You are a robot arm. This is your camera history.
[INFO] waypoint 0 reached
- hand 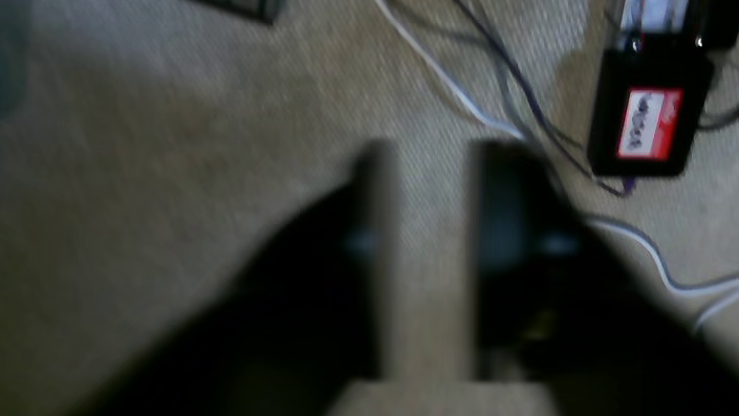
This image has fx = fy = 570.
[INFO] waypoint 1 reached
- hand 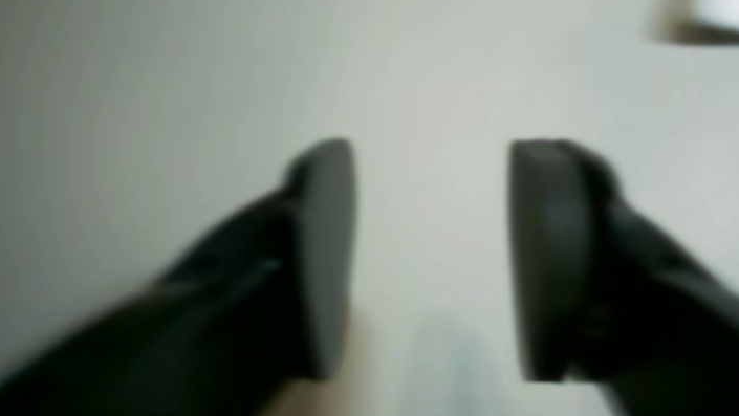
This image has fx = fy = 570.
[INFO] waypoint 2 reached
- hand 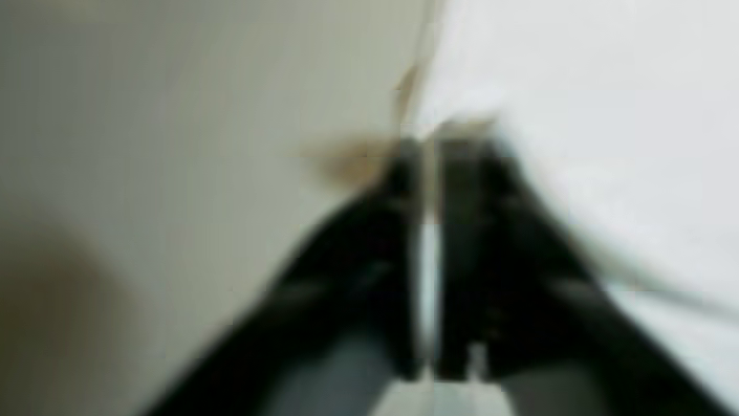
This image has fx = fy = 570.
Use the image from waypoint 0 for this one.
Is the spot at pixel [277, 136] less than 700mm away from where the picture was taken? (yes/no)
yes
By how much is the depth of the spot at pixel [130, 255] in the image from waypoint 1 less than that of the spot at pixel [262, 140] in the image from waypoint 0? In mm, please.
237mm
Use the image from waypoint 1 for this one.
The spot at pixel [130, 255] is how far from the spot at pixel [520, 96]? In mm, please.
159mm
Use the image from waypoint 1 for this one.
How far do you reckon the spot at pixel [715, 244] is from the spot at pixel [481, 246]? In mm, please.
71mm
